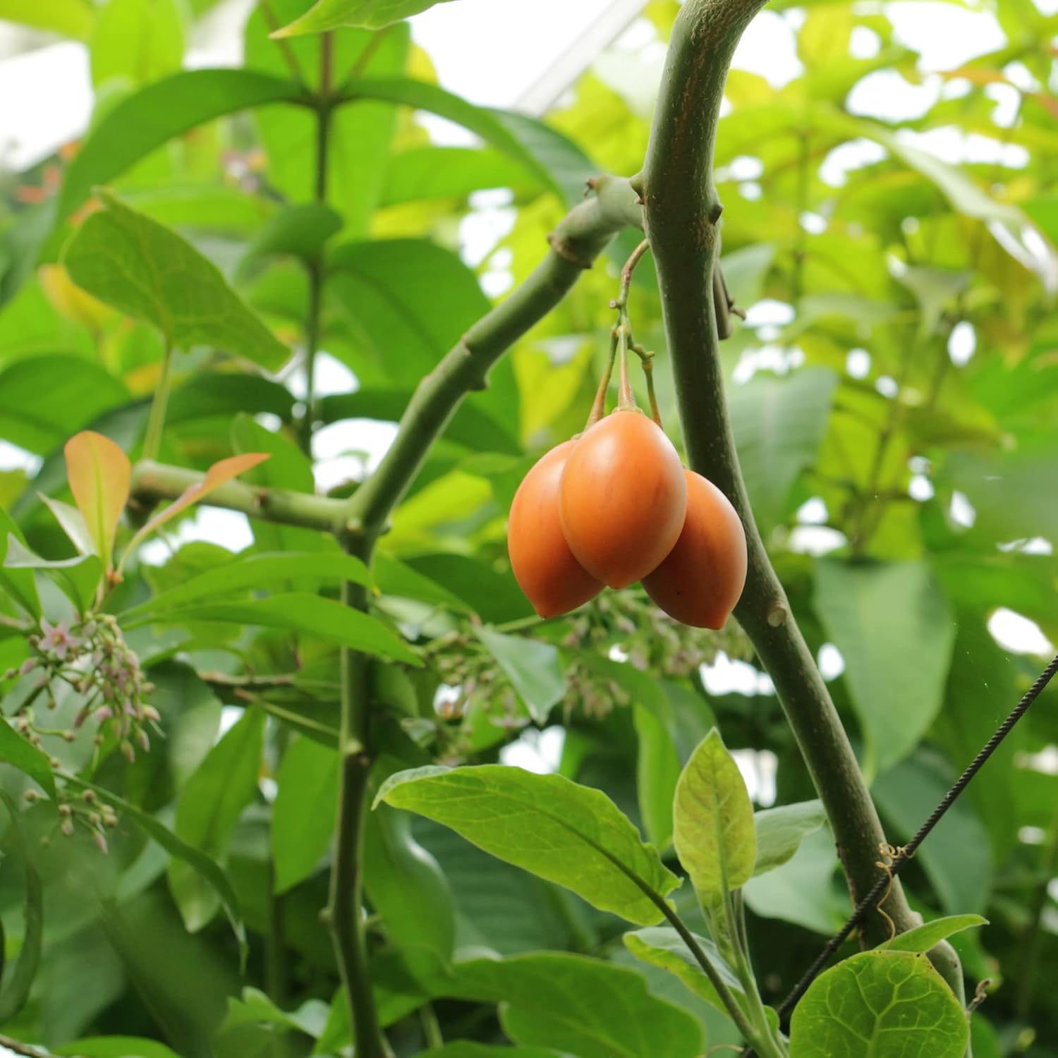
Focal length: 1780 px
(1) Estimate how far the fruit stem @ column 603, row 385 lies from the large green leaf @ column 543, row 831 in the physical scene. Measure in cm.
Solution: approx. 16cm
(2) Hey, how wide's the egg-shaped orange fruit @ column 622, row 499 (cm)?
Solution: approx. 4cm
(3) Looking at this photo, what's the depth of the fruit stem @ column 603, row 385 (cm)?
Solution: approx. 57cm
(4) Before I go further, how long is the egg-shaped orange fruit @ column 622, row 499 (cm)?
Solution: approx. 5cm
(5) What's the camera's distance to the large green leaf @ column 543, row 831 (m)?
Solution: approx. 0.62m
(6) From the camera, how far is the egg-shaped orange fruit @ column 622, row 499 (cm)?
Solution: approx. 52cm
